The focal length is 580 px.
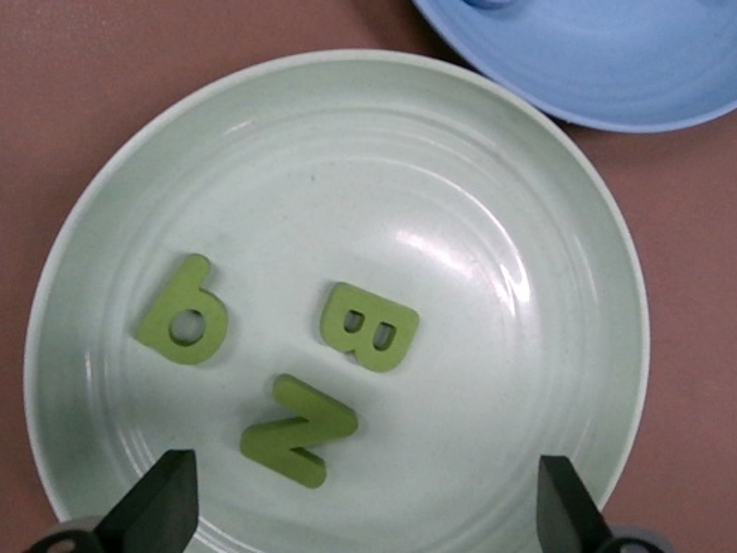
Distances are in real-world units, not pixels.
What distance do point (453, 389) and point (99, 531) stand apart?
12.6 centimetres

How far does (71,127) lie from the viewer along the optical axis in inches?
7.21

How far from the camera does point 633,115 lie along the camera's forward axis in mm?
198

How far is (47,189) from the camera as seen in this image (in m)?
0.184

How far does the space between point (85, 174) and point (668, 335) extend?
0.225 metres

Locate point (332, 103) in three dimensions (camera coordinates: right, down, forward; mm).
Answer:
(-11, -55, 184)

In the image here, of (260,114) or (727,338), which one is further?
(727,338)

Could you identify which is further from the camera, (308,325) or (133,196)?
(308,325)

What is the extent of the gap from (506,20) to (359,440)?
0.159m

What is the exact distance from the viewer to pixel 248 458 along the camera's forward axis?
19.4 cm

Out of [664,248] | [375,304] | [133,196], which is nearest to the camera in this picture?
[133,196]

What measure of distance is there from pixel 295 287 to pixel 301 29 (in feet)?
0.284

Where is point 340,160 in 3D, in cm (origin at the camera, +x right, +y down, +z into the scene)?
(-0.9, -3.9, 19.5)

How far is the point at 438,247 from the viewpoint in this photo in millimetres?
206

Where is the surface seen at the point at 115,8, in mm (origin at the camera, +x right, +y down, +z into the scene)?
(-78, -83, 182)

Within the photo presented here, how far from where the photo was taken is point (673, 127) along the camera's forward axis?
19.3 cm

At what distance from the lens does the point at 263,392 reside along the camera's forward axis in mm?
200

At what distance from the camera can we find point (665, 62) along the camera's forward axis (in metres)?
0.213

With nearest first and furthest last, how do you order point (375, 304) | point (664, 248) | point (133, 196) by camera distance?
point (133, 196), point (375, 304), point (664, 248)

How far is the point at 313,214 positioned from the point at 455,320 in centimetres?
6.4

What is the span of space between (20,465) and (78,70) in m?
0.125

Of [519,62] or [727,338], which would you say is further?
[727,338]

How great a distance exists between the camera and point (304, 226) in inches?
7.73
